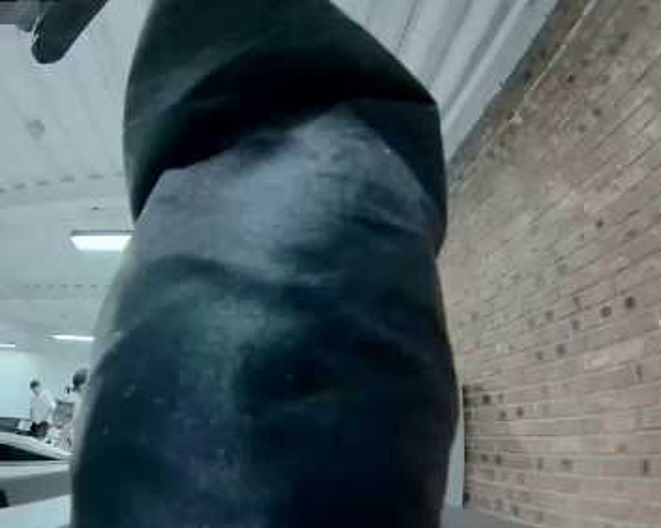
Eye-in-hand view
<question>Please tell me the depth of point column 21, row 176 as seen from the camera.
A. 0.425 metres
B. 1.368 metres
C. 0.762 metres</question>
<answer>B</answer>
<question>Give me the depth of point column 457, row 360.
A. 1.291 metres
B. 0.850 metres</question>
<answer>A</answer>
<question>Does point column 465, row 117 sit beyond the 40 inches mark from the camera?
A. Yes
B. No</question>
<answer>A</answer>
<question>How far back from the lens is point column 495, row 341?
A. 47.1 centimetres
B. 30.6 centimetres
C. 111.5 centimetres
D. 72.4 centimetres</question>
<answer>C</answer>
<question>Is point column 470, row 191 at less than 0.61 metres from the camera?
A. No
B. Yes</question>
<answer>A</answer>
